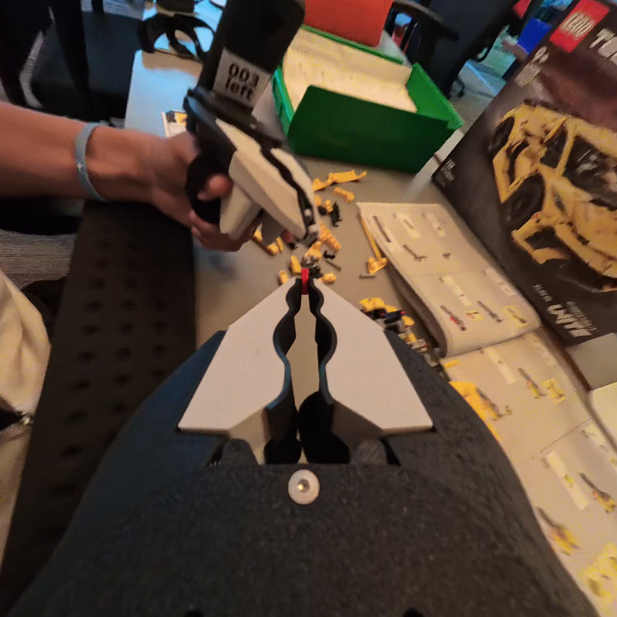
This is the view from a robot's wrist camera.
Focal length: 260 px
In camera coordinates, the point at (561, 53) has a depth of 34cm.
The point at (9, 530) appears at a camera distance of 15cm.
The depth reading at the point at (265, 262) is 31cm.
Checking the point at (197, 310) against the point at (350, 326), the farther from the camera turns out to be the point at (197, 310).
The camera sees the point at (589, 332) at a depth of 37cm.
